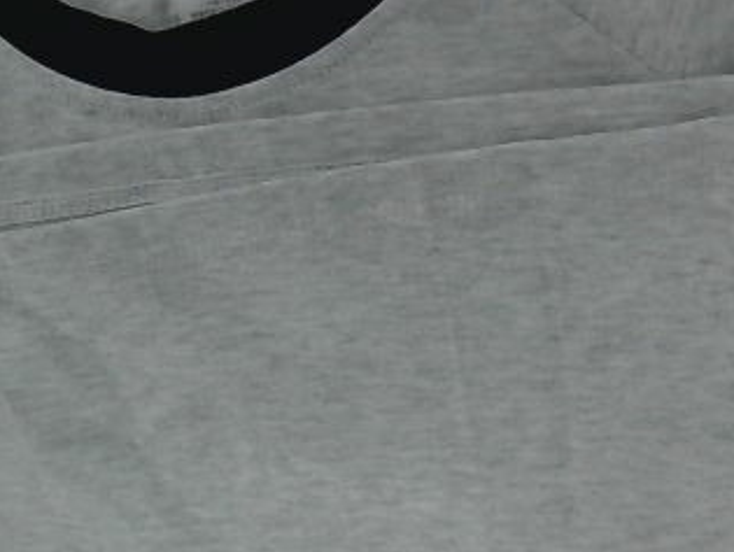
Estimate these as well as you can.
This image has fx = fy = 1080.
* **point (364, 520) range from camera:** 12.5 inches.
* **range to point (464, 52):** 11.3 inches.
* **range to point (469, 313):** 11.8 inches.
